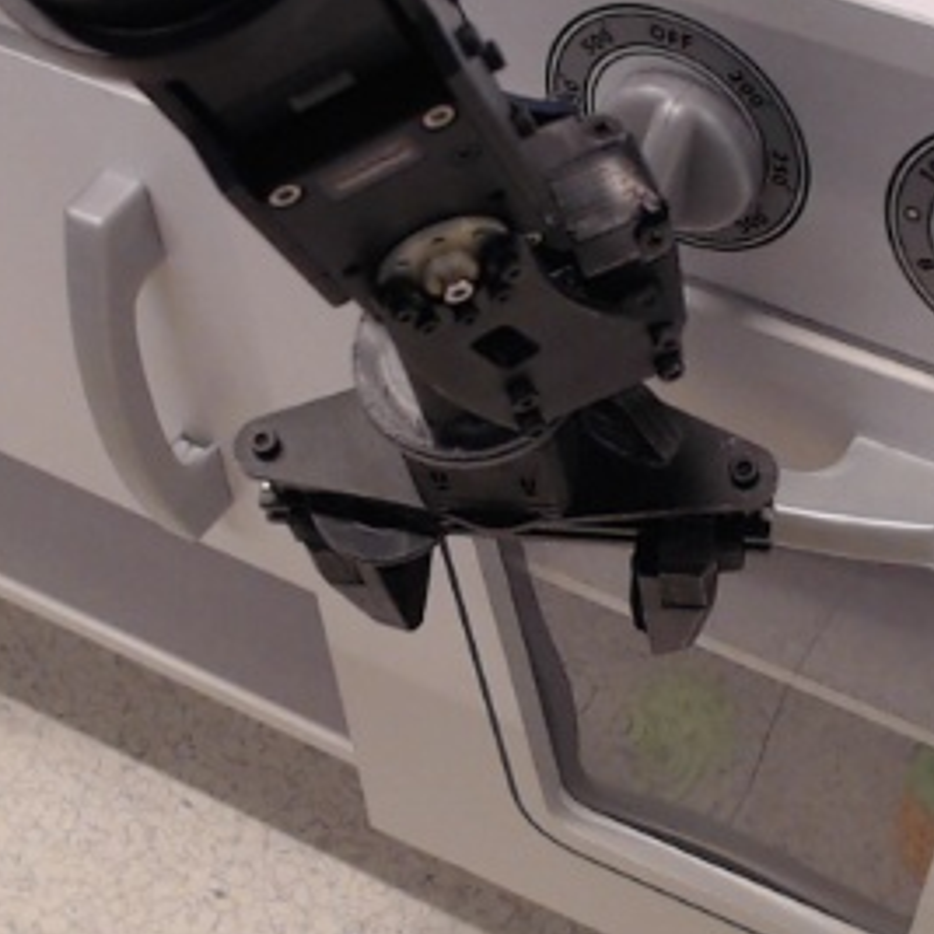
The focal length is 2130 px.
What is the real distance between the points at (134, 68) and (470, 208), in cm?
6.8
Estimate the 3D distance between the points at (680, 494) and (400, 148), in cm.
14.1
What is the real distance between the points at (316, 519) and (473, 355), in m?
0.110
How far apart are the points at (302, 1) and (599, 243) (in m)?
0.108
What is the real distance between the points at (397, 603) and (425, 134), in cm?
19.0
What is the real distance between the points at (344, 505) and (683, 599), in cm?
6.9
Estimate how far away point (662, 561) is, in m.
0.406
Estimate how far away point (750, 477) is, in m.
0.396
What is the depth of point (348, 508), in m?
0.415
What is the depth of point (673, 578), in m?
0.407
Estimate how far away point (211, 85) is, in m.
0.254
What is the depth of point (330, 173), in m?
0.269
